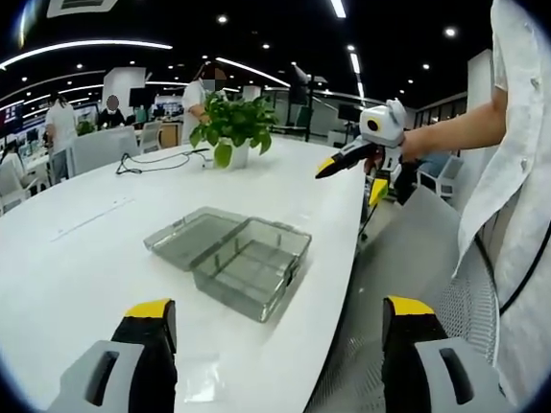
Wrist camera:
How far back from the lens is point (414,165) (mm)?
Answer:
2211
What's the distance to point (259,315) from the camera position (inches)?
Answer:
8.3
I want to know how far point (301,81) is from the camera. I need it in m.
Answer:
1.847
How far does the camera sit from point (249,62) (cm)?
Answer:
436.8
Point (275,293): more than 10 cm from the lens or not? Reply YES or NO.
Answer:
YES
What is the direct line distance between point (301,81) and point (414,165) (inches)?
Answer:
70.3
